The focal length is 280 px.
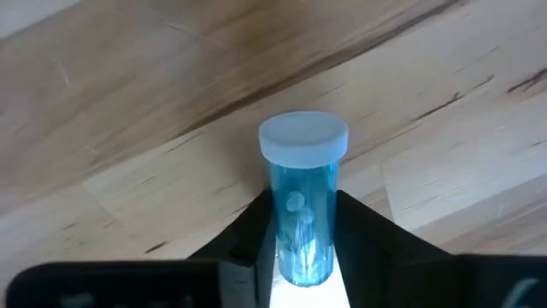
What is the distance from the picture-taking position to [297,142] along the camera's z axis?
8.1cm

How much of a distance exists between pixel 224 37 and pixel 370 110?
0.181 feet

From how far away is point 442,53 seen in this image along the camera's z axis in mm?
94

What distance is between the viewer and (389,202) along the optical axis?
0.392ft

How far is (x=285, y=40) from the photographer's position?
8.3 centimetres

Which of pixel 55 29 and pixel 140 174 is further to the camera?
pixel 140 174

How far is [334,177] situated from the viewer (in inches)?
3.58

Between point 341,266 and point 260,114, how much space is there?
0.06 metres

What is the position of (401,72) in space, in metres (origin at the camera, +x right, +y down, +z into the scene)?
(0.042, -0.028, 0.094)

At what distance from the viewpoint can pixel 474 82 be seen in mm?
101

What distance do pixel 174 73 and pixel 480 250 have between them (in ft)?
0.56

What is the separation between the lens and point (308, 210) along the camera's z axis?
90mm

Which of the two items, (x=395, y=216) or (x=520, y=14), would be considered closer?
(x=520, y=14)

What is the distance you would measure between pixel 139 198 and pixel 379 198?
94mm

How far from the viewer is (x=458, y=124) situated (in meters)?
0.11

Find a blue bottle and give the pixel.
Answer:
[302, 206]

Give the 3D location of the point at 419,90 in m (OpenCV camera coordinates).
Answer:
(0.050, -0.023, 0.099)

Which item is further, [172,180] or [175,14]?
[172,180]
